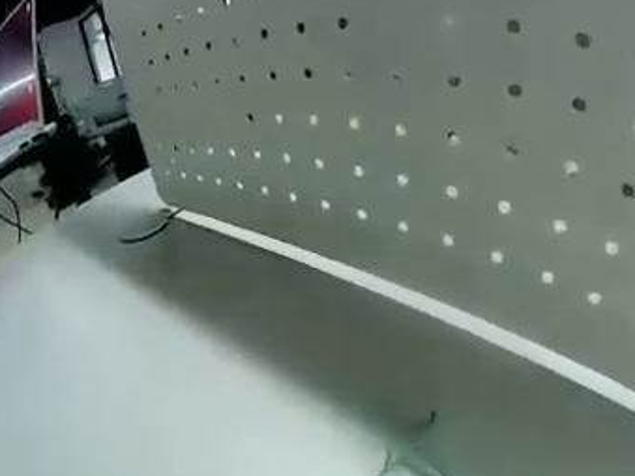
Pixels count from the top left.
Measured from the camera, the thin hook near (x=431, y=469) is 13 centimetres away.
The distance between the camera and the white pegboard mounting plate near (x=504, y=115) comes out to 14 centimetres.
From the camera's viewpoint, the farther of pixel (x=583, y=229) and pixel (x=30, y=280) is pixel (x=30, y=280).
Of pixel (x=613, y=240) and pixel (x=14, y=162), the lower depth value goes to pixel (x=613, y=240).
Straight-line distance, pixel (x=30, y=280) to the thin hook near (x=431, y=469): 39 centimetres.
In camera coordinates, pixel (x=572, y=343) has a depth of 16 centimetres.
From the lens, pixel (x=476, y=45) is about 13 centimetres away.
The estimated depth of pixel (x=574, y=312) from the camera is 15 centimetres.
